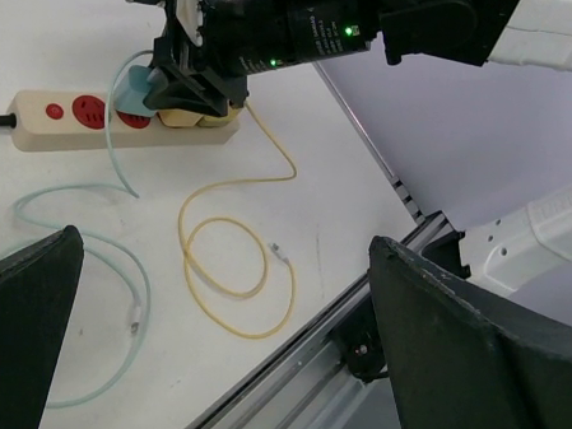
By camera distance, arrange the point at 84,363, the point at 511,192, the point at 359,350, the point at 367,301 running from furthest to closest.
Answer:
1. the point at 511,192
2. the point at 367,301
3. the point at 359,350
4. the point at 84,363

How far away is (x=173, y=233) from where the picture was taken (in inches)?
19.10

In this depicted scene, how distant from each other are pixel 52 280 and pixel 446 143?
0.77 metres

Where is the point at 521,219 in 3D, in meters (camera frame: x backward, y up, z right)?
(-0.480, -0.004, 0.217)

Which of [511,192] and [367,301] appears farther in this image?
[511,192]

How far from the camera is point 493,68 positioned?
73.9 cm

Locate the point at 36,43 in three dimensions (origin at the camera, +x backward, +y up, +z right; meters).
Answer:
(-0.468, 0.170, -0.249)

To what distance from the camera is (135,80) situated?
423mm

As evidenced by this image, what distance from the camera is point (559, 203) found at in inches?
17.89

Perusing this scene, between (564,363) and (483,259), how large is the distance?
0.47 m

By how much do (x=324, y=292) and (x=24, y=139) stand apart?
14.21 inches

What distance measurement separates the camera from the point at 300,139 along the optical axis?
2.275 feet

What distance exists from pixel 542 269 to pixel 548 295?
37.5 cm

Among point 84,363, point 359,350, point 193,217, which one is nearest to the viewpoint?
point 84,363

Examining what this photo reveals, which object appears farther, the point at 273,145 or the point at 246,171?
the point at 273,145

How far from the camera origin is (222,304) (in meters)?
0.49

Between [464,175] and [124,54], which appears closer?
[124,54]

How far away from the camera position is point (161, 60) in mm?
329

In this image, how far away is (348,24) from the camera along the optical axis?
322mm

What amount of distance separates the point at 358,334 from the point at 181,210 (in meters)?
0.24

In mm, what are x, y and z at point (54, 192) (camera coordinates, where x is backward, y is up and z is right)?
(-417, 19, -202)

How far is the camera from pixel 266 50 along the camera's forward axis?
34.2cm

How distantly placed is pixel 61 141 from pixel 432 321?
404mm
